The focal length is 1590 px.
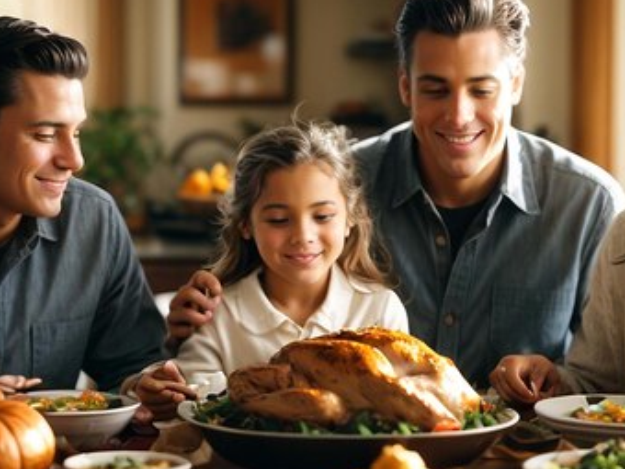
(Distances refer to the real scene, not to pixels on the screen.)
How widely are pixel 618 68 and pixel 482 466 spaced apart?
159 inches

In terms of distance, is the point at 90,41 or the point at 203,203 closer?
the point at 203,203

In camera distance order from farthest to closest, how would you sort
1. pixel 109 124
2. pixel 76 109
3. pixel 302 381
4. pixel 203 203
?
1. pixel 109 124
2. pixel 203 203
3. pixel 76 109
4. pixel 302 381

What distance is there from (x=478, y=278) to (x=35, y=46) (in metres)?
1.06

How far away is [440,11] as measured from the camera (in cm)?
326

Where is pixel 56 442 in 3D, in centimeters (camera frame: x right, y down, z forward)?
(-38, 30, 234)

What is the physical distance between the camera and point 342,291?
3153 mm

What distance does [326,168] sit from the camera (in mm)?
3191

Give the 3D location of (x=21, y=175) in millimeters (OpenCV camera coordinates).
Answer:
(-525, -106, 2864)

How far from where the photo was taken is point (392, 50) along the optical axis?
7.77m

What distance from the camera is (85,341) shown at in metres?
3.07

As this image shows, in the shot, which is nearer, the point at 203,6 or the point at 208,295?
the point at 208,295

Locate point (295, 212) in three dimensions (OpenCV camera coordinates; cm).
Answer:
(-3, -4, 310)

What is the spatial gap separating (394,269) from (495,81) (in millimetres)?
457

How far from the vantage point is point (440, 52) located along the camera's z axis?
326 centimetres

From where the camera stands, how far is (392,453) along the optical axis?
5.81 ft

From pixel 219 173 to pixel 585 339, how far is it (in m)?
3.85

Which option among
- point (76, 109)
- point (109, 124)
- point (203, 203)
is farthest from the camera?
point (109, 124)

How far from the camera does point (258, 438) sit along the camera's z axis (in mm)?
2036

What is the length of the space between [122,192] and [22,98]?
4.99 meters

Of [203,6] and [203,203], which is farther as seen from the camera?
[203,6]

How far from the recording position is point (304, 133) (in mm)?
3253

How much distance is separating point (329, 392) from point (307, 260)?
3.20ft
